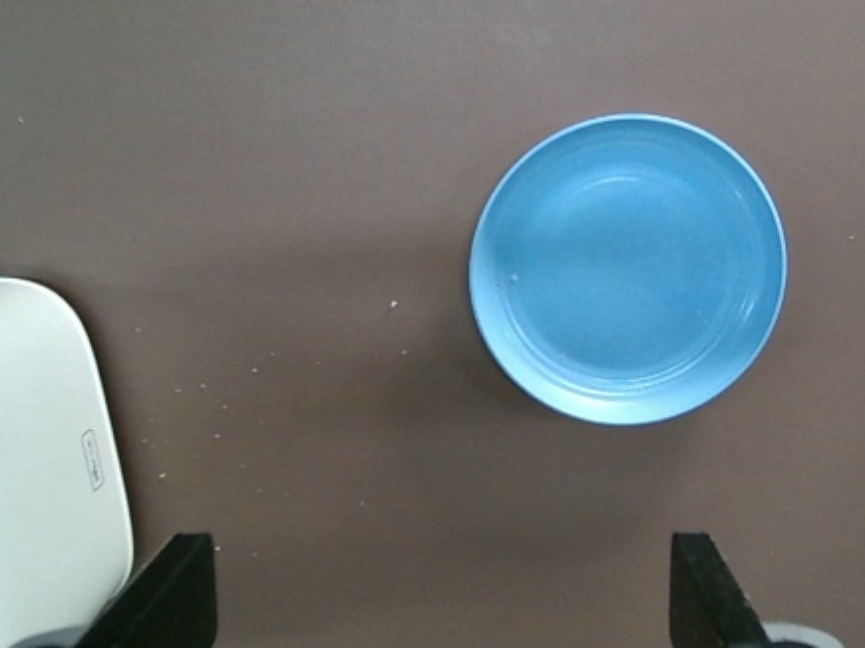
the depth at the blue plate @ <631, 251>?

0.497 m.

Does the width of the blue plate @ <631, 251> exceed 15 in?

Nope.

